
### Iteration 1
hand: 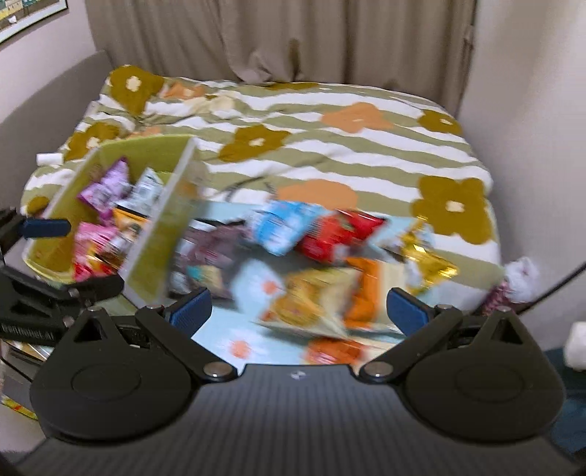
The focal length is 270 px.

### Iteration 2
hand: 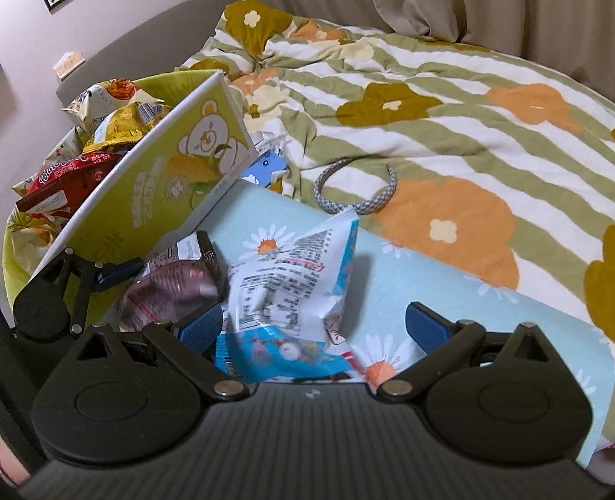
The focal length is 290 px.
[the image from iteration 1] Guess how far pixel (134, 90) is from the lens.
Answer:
98.5 cm.
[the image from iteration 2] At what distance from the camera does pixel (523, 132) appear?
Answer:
46.7 cm.
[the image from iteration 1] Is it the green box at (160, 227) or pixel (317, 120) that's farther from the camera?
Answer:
Pixel (317, 120).
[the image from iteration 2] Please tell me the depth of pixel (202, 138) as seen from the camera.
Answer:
23.9 cm.
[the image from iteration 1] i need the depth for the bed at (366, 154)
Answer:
86.3 cm.
